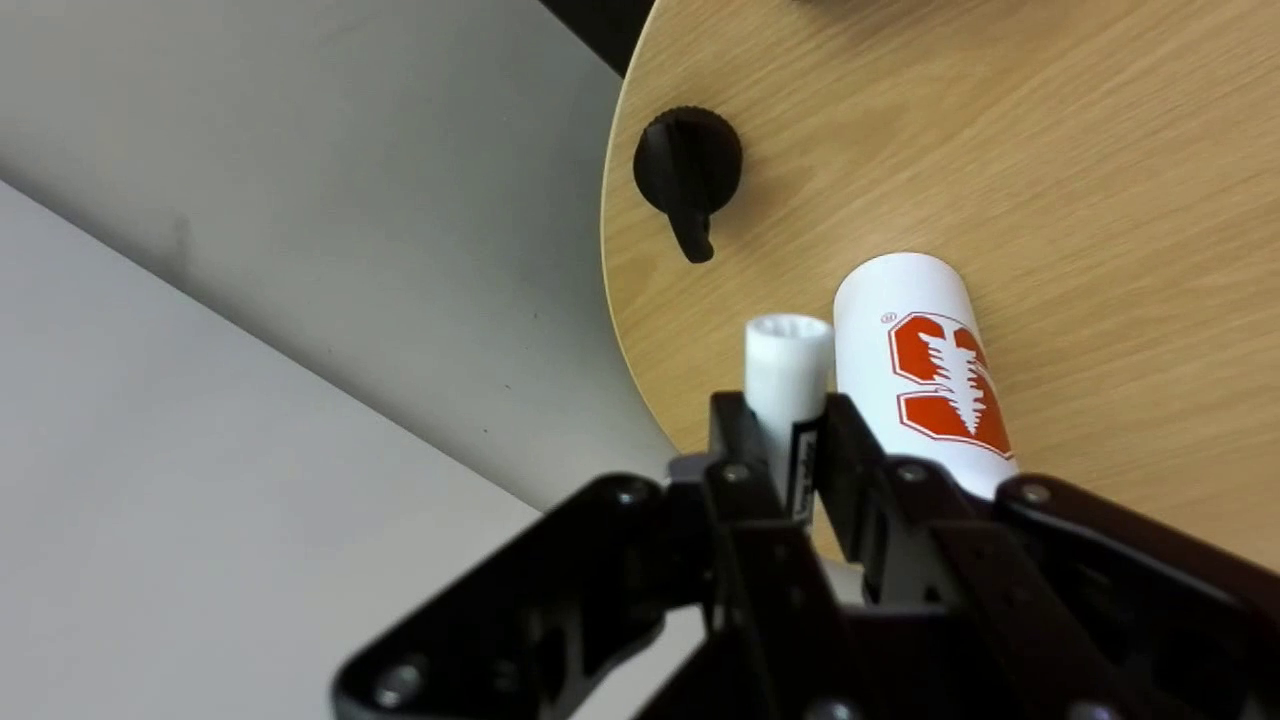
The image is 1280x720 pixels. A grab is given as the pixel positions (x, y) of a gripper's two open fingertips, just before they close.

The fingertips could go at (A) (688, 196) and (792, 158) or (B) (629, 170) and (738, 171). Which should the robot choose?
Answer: B

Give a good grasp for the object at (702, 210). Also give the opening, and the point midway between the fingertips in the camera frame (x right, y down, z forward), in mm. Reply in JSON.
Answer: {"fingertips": [[657, 227], [742, 197]], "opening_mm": 59, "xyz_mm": [33, -94, 463]}

